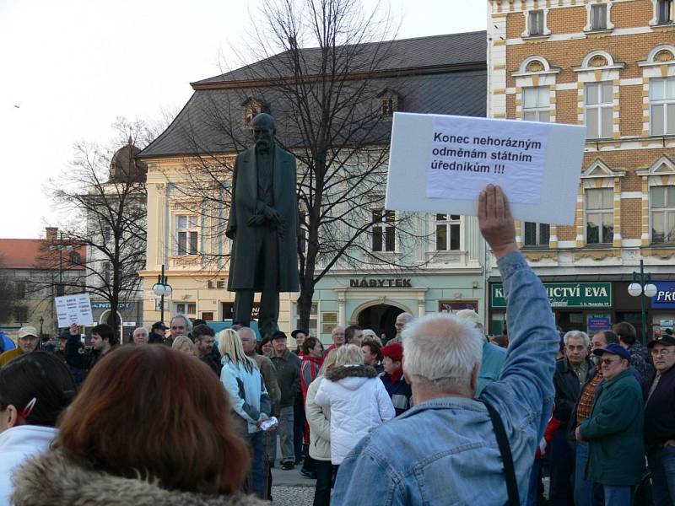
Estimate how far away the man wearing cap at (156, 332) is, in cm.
1250.0
